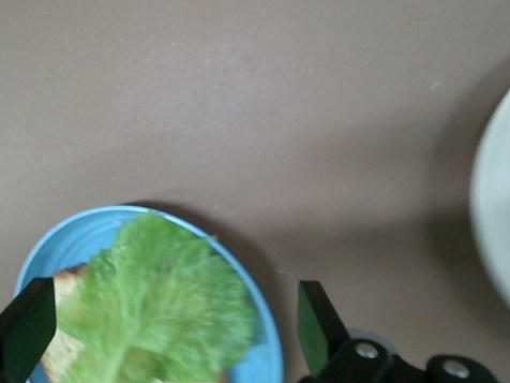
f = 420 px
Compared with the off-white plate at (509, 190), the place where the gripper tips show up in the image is lower.
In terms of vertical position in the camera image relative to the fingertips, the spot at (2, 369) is further down.
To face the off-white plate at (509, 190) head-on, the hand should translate 6.5 in right and 1.1 in up.
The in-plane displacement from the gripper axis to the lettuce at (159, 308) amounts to 0.7 in left and 2.1 in down.
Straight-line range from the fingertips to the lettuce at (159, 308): 4.0 in.
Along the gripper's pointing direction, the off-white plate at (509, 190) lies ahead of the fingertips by 1.9 in.
